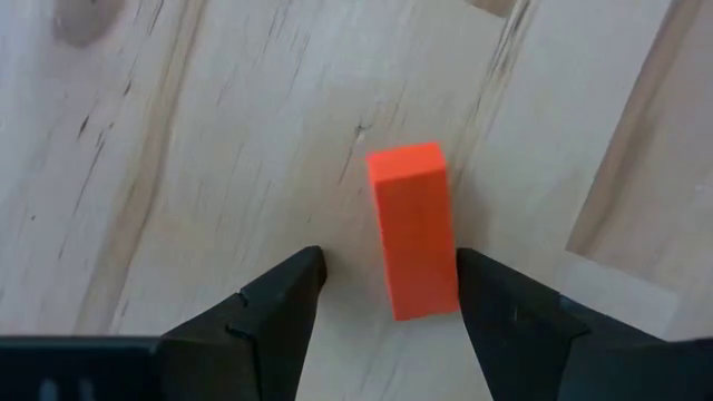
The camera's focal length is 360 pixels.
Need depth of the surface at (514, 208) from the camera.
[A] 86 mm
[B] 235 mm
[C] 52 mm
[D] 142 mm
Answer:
A
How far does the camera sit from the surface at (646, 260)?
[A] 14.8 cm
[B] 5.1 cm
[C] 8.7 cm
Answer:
C
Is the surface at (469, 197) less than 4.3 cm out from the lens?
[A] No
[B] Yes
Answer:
A
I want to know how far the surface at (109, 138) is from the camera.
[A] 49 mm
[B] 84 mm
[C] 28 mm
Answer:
B
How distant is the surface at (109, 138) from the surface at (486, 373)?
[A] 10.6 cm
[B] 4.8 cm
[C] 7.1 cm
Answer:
A
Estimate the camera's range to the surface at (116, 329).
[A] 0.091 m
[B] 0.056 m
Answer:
A
